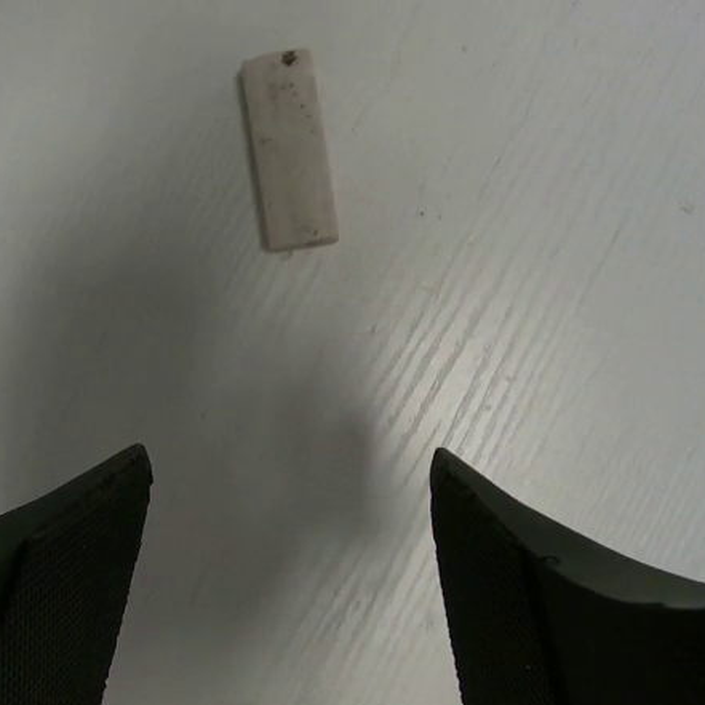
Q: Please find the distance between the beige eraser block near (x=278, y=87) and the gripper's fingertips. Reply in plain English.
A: Roughly 4.4 inches.
